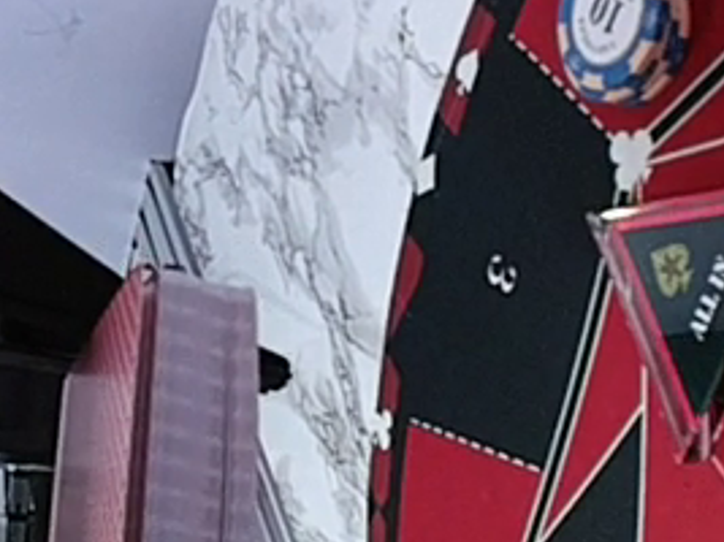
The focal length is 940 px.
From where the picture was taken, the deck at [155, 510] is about 11 cm away.
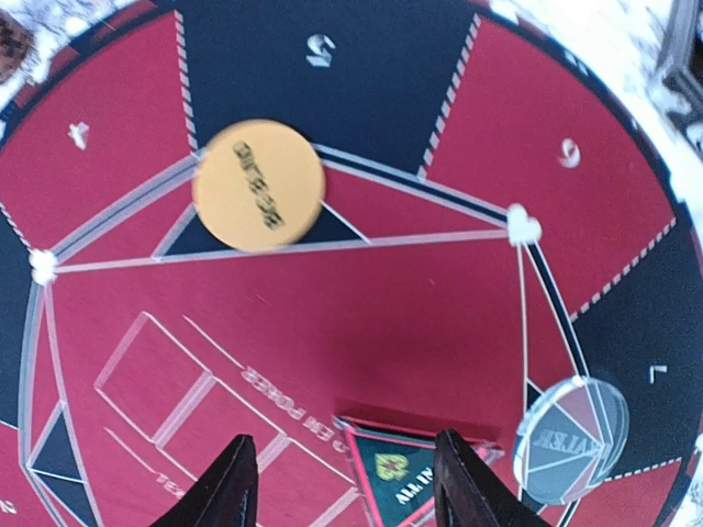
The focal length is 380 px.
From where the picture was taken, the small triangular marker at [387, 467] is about 13 cm away.
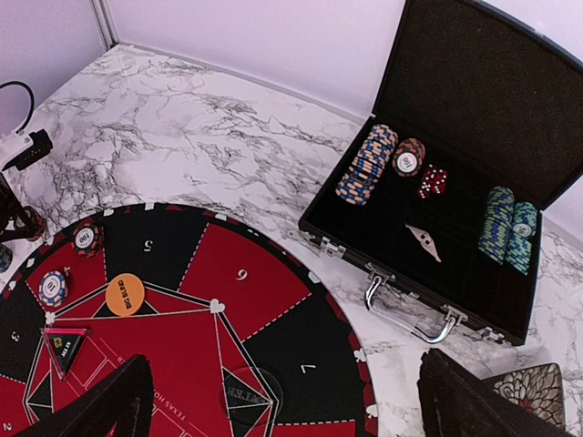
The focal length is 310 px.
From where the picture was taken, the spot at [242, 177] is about 40 cm away.
